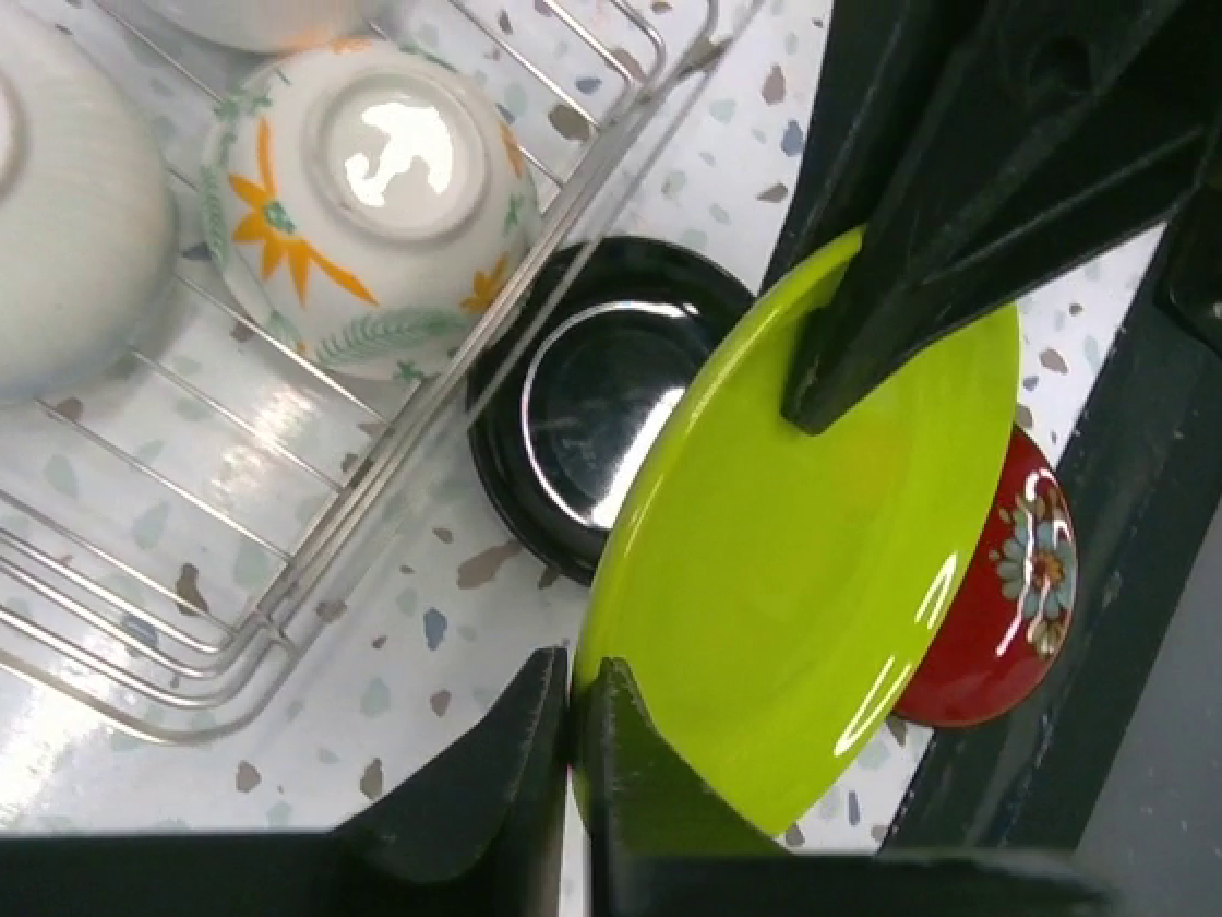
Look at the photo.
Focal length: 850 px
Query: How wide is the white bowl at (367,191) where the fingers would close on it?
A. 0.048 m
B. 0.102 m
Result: B
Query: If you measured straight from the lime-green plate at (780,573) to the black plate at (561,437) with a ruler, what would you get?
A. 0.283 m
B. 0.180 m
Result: B
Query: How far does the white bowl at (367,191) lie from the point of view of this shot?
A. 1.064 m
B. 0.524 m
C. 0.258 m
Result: C
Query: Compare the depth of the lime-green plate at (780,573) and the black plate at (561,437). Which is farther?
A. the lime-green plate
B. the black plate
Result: B
